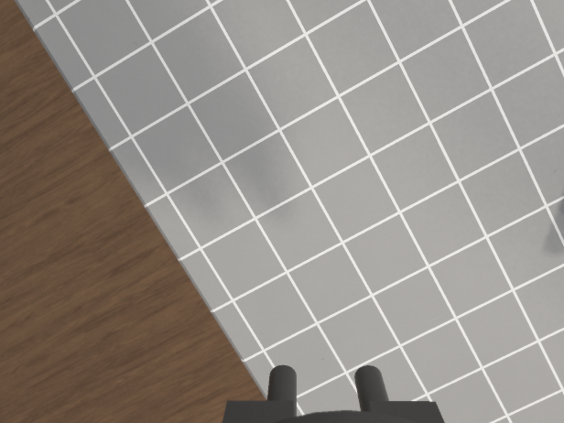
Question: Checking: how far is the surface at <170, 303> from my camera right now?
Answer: Close to 1.245 m.

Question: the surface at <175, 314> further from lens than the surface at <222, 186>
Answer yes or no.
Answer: Yes

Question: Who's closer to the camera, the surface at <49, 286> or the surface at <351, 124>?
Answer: The surface at <351, 124> is the nearer one.

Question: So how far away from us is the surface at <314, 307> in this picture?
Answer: Roughly 0.254 m.

